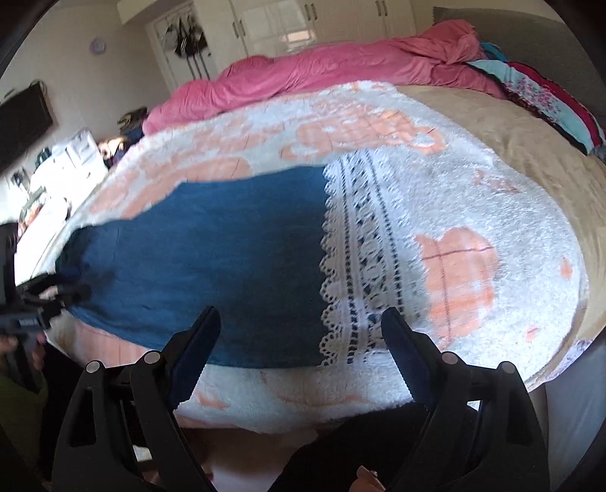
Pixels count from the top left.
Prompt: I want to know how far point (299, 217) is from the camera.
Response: 204 millimetres.

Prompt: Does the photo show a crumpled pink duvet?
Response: Yep.

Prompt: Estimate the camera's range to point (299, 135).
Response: 369 millimetres.

